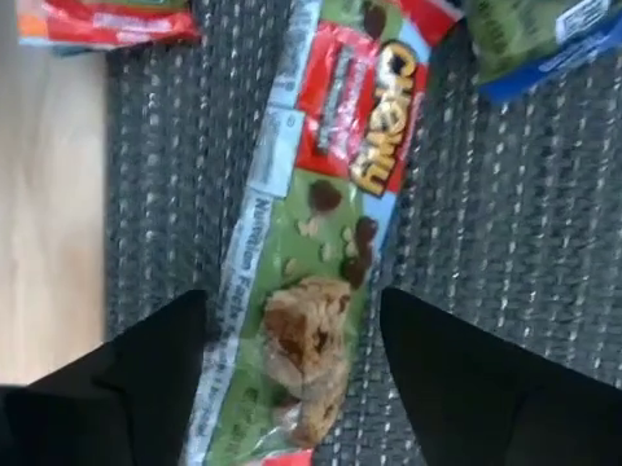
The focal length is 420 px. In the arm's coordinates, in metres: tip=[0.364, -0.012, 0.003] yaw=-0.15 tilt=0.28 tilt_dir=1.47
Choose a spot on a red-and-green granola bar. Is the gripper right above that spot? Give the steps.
Red-and-green granola bar: pixel (323, 246)
Where the gripper would land: (296, 310)
Gap right in the image ≈ 0.006 m
Gap up in the image ≈ 0.017 m
Image right, in the arm's axes = (cos(yaw), sin(yaw)) = (cos(-0.15), sin(-0.15)) = (0.989, -0.149)
Image up, in the arm's axes = (-sin(yaw), cos(yaw)) = (0.149, 0.989)
Move = gap right × image right + gap up × image up = 0.006 × (0.989, -0.149) + 0.017 × (0.149, 0.989) = (0.008, 0.016) m
New position = tip + move = (0.364, -0.012) + (0.008, 0.016) = (0.372, 0.004) m
Length of the move = √(0.008² + 0.016²) = 0.018 m
Lined up (within 0.02 m)? 0.018 < 0.02, so yes
